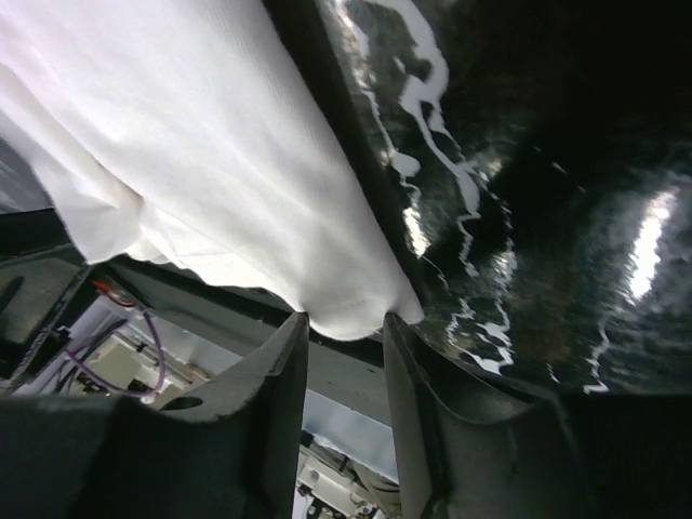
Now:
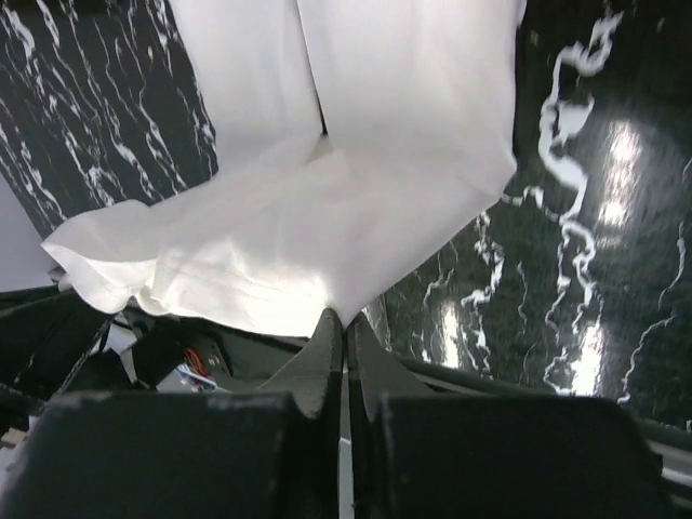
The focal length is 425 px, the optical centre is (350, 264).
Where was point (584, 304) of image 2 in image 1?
[469, 215]
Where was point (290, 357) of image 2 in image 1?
[173, 290]
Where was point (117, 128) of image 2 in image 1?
out of view
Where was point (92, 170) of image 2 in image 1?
out of view
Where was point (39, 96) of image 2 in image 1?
out of view
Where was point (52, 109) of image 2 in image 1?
out of view
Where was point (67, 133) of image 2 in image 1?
out of view
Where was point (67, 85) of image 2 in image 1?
out of view
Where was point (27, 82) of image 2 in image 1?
out of view
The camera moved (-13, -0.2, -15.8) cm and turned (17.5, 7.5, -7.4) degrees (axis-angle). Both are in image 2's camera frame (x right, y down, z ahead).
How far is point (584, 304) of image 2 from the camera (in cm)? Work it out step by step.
Same point in image 1: (469, 215)
Lens distortion: small
Corrected for the turn = (469, 215) rotated by (-17.5, -7.5, 7.4) degrees = (409, 358)
Shift in x = 409 − 584 = -175 px
Pixels from centre = 409 − 350 = 59 px
Depth = (focal length × move right − pixels from centre × move ahead) / shift = (425 × (-13) − 59 × (-15.8)) / (-175) = (-5525 − (-932.2)) / (-175) = -4592.8 / (-175) = 26.2 cm
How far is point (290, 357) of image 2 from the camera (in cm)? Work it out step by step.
Same point in image 1: (173, 290)
Lens distortion: small
Corrected for the turn = (173, 290) rotated by (-17.5, -7.5, 7.4) degrees = (78, 403)
Shift in x = 78 − 290 = -212 px
Pixels from centre = 78 − 350 = -272 px
Depth = (focal length × move right − pixels from centre × move ahead) / shift = (425 × (-13) − (-272) × (-15.8)) / (-212) = (-5525 − 4297.6) / (-212) = -9822.6 / (-212) = 46.3 cm
